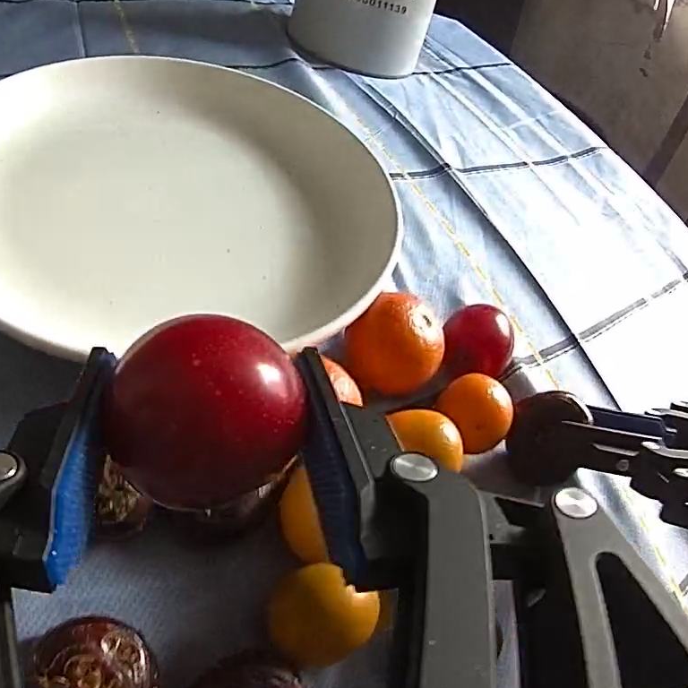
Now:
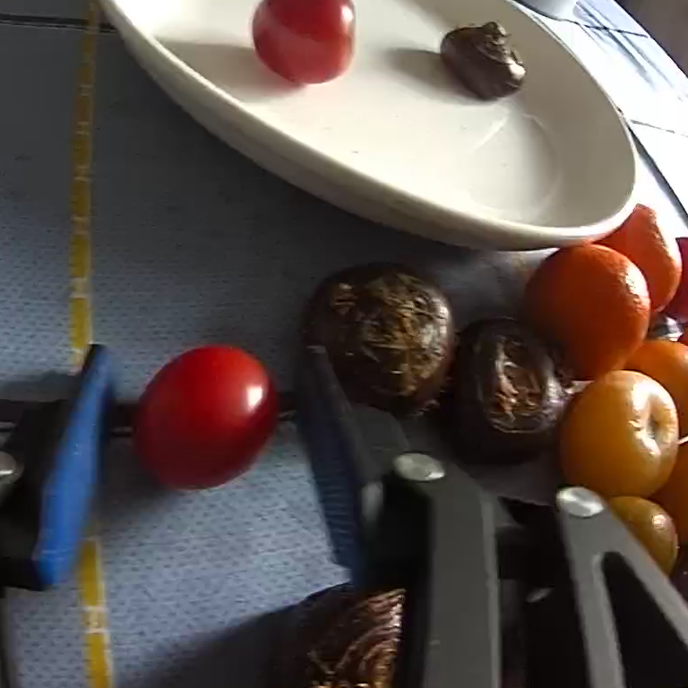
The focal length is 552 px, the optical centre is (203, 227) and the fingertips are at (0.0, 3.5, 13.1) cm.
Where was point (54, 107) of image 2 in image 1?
out of view
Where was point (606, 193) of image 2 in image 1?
[356, 284]
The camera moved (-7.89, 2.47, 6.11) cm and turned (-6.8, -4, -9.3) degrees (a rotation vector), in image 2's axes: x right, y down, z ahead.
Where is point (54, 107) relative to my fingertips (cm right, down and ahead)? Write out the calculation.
Same point in image 1: out of view, so can't triangulate
Estimated depth ~ 18.4 cm
Right of the camera ~ -5.2 cm
Down from the camera ~ -4.2 cm
From the fingertips = (right, down, depth) - fingertips = (-5.2, -4.2, 18.4) - (0.0, 3.5, 13.1) = (-5.2, -7.7, 5.3) cm
Between the fingers? no
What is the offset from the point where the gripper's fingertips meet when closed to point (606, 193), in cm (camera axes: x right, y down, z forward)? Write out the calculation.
Same point in image 1: (356, 284)
Lens distortion: too large to triangulate
Estimated depth ~ 17.8 cm
Right of the camera ~ 16.2 cm
Down from the camera ~ -1.4 cm
From the fingertips = (right, down, depth) - fingertips = (16.2, -1.4, 17.8) - (0.0, 3.5, 13.1) = (16.2, -4.9, 4.7) cm
Between the fingers? no
